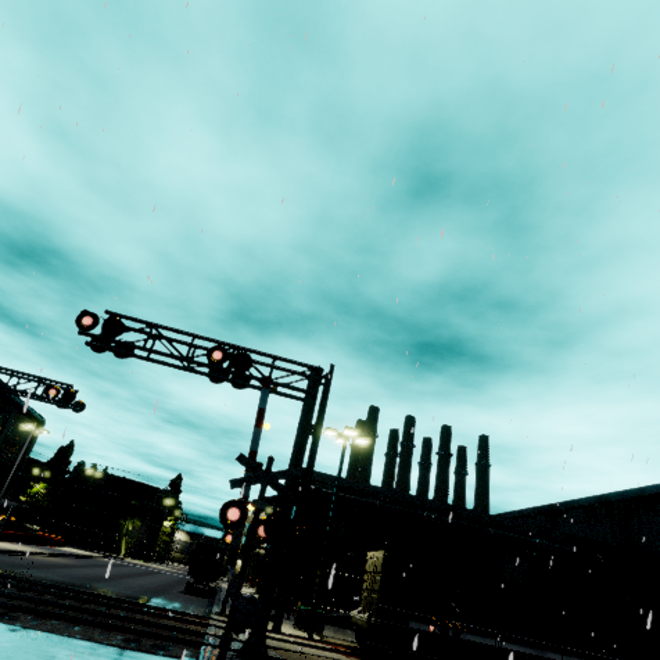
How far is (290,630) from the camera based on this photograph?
20.5 m

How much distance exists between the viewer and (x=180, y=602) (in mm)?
24309

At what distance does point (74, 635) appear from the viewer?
10731 millimetres

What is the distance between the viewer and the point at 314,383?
587 inches

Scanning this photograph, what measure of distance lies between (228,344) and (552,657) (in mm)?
18501

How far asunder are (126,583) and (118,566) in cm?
2033

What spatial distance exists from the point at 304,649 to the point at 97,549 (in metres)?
67.8

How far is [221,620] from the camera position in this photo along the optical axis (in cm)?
1755

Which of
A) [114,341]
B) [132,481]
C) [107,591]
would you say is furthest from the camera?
[132,481]

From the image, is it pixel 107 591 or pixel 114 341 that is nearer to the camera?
pixel 114 341

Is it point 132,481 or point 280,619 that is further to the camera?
point 132,481

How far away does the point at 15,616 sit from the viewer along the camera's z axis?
36.3 feet

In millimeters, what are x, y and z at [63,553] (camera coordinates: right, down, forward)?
(-25958, 21992, 40000)

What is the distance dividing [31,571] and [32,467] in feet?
211

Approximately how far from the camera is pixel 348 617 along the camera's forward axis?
29.0 metres

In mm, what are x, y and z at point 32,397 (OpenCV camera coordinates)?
(-15272, 3619, 21868)

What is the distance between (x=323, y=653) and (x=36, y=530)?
51212 mm

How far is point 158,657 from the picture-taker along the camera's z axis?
10589 millimetres

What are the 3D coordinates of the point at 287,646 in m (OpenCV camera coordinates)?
(-1.59, 11.85, 15.26)

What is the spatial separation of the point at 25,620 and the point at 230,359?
9.06 m

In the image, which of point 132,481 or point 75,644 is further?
point 132,481

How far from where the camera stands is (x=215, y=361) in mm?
13894

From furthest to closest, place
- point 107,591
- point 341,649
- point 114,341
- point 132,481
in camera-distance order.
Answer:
1. point 132,481
2. point 107,591
3. point 341,649
4. point 114,341
